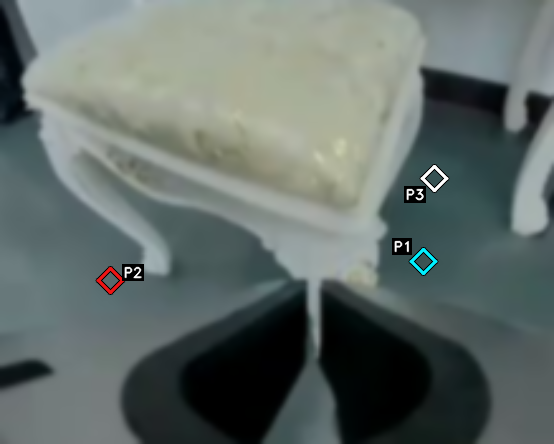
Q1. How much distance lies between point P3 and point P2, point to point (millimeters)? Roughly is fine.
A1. In the real scene, point P3 and point P2 are separated by 776 millimetres, point to point.

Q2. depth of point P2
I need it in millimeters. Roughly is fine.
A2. From the look of it, point P2 is 611 millimetres from the camera.

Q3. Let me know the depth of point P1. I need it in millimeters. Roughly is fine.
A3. From the viewpoint of this photo, point P1 is 562 millimetres away.

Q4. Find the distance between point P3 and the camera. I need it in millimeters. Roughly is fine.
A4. The distance from the camera to point P3 is 656 millimetres.

